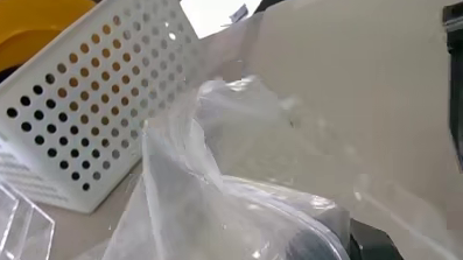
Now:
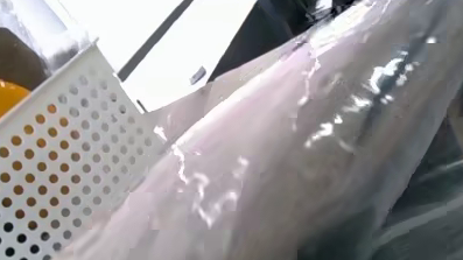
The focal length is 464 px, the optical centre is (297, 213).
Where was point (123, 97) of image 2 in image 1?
[181, 15]
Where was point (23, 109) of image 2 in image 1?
[91, 18]
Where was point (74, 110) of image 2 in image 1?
[136, 24]
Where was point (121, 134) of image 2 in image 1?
[178, 53]
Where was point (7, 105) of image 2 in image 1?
[76, 14]
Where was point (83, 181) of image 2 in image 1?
[141, 94]
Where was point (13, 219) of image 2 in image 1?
[78, 123]
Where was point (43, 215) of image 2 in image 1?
[105, 122]
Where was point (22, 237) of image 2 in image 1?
[86, 141]
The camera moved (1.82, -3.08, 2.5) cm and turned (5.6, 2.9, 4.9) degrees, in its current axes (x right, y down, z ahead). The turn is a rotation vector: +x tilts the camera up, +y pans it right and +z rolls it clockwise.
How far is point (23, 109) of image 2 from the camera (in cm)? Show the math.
Same point in image 1: (91, 18)
Lens distortion: small
Without the rotation = (91, 18) rotated by (-5.6, -2.9, -4.9) degrees = (56, 84)
Shift in x = 56 - 23 = 33 px
Pixels from centre = 56 - 297 = -241 px
Depth = (focal length * move right - pixels from centre * move ahead) / shift = (464 * 1.82 - (-241) * 2.5) / 33 = (844.48 - (-602.5)) / 33 = 1446.98 / 33 = 43.8 cm
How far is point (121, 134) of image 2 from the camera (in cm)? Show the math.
Same point in image 1: (178, 53)
Lens distortion: small
Without the rotation = (178, 53) rotated by (-5.6, -2.9, -4.9) degrees = (145, 112)
Shift in x = 145 - 121 = 24 px
Pixels from centre = 145 - 297 = -152 px
Depth = (focal length * move right - pixels from centre * move ahead) / shift = (464 * 1.82 - (-152) * 2.5) / 24 = (844.48 - (-380)) / 24 = 1224.48 / 24 = 51.0 cm
